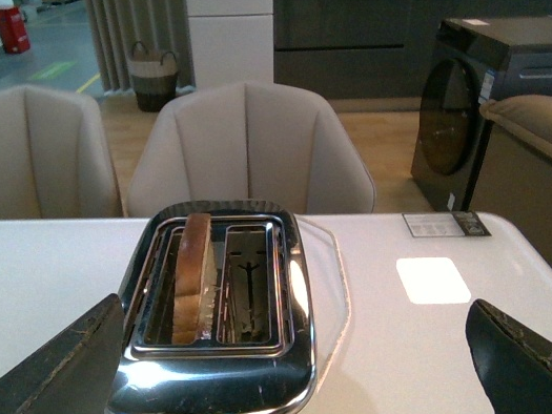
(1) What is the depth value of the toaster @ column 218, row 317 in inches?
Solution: 12.1 in
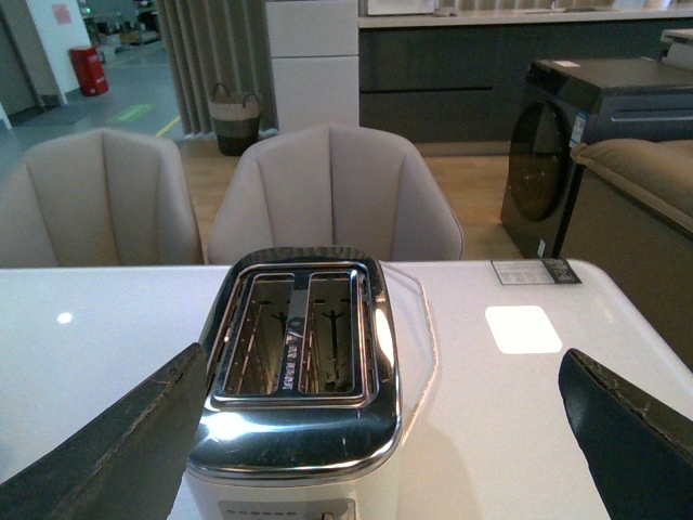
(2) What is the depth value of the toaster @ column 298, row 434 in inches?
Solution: 10.4 in
